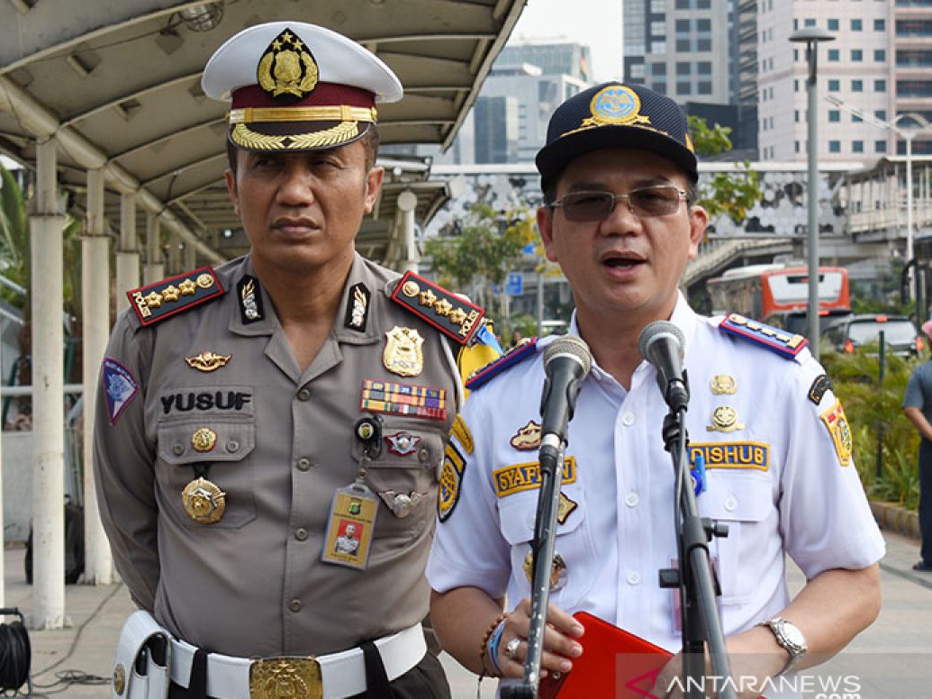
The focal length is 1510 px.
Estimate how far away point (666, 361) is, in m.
2.338
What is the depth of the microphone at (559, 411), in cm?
232.6
